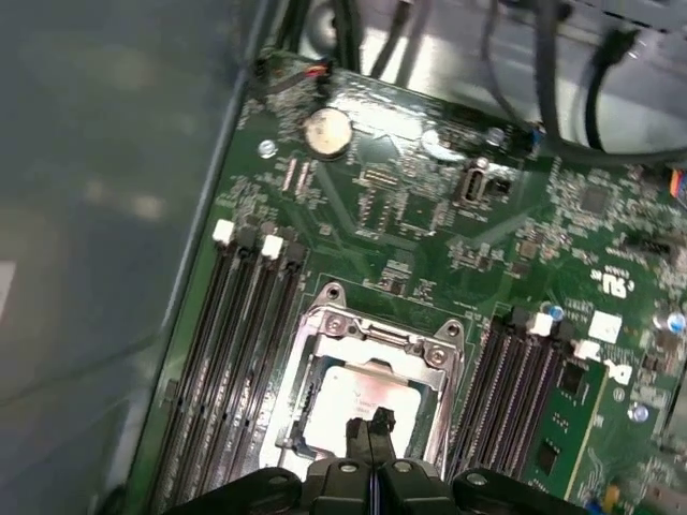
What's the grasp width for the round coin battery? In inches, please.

0.8in

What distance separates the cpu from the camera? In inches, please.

7.2in

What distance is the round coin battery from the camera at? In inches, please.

7.2in

